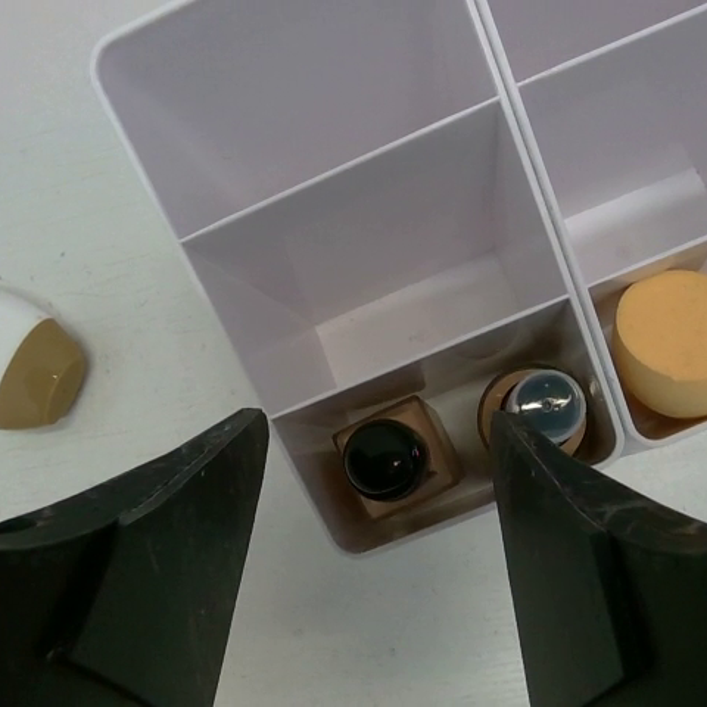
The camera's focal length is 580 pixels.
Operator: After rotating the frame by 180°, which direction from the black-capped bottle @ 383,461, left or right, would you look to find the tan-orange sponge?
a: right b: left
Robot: b
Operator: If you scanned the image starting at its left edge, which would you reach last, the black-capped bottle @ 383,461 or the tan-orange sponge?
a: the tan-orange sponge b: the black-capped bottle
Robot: a
